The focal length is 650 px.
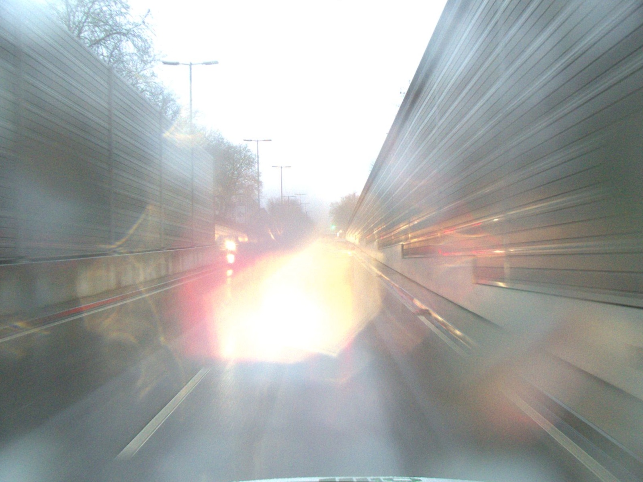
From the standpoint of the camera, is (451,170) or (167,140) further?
(167,140)

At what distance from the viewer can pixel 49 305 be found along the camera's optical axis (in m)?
12.7

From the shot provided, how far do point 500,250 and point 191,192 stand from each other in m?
18.2

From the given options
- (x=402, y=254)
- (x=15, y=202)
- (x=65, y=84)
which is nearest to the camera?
(x=15, y=202)

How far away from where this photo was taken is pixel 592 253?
6.79 m

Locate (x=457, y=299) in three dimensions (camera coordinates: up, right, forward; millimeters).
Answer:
(-1200, 2930, 13879)

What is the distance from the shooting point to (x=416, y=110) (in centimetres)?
1986

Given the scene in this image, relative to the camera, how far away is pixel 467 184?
12.8m

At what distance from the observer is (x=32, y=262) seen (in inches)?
479

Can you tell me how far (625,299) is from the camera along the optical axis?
6015mm

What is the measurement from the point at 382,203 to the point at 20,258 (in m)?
23.5

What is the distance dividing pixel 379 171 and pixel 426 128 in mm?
17324

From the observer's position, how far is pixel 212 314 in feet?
42.8

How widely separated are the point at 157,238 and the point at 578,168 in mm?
16219

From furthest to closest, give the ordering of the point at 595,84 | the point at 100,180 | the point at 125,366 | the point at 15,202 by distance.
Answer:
the point at 100,180 > the point at 15,202 > the point at 125,366 > the point at 595,84

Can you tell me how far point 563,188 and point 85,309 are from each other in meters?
9.59

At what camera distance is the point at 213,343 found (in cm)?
944

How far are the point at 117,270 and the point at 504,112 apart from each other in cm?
1077

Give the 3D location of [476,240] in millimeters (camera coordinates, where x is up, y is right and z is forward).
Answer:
(9, 2905, 12054)

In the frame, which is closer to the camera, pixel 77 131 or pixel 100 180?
pixel 77 131

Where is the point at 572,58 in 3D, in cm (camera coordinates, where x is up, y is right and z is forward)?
(193, 278, 712)

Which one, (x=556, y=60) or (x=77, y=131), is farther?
(x=77, y=131)

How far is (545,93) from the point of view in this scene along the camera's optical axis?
26.5 feet
